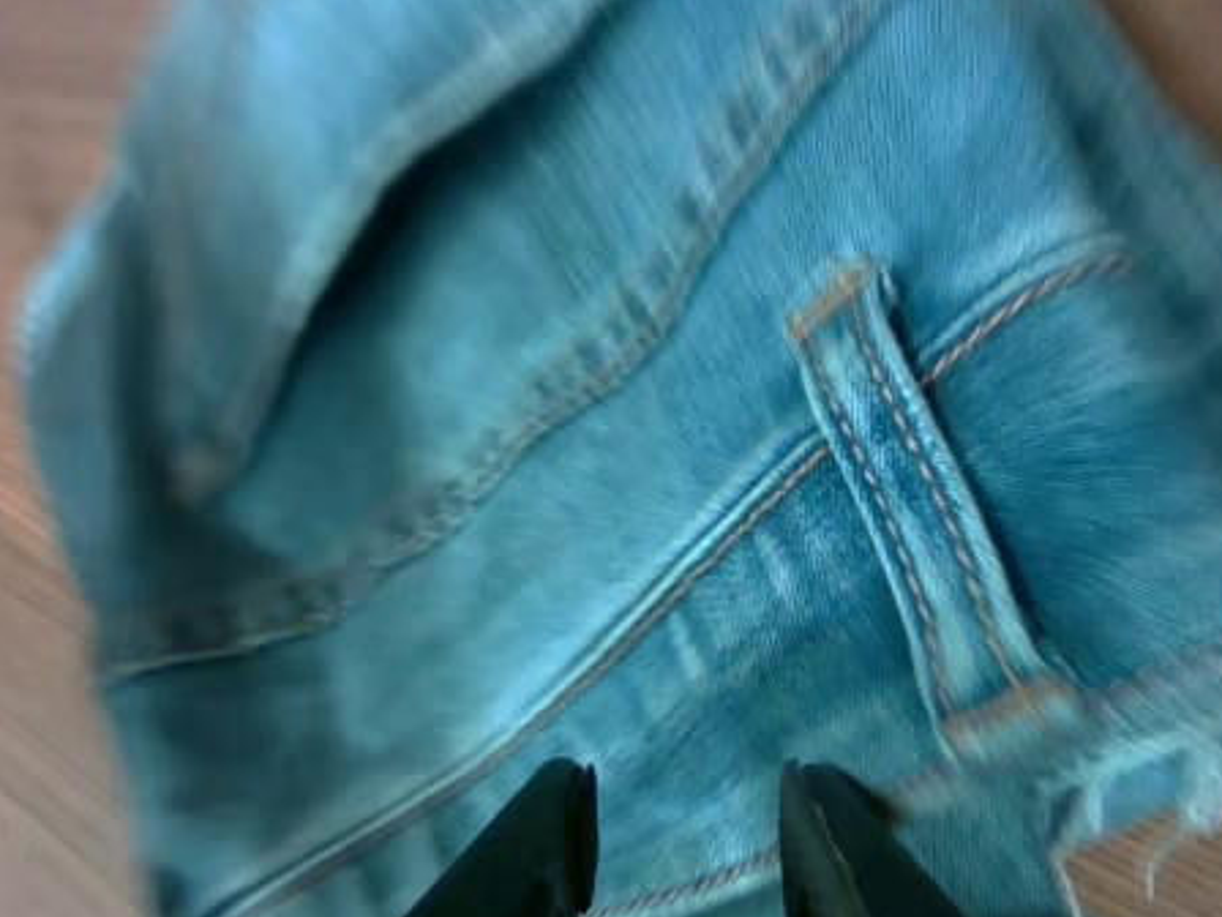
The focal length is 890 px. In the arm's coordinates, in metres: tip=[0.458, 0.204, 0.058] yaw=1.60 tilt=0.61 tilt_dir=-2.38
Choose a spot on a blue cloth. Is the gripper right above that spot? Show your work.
Blue cloth: at (705, 394)
Going straight down, the gripper lands at: (849, 683)
Error right in the image ≈ -0.028 m
Error up in the image ≈ 0.052 m
Image right, in the arm's axes = (cos(yaw), sin(yaw)) = (cos(1.60), sin(1.60)) = (-0.029, 1.000)
Image up, in the arm's axes = (-sin(yaw), cos(yaw)) = (-1.000, -0.029)
Move = error right * image right + error up * image up = -0.028 * (-0.029, 1.000) + 0.052 * (-1.000, -0.029) = (-0.051, -0.030) m
Target = tip + move = (0.458, 0.204) + (-0.051, -0.030) = (0.407, 0.174) m
Distance to move = sqrt((-0.051)^2 + (-0.030)^2) = 0.059 m
Lined up (within 0.02 m)? 0.059 >= 0.02, so no
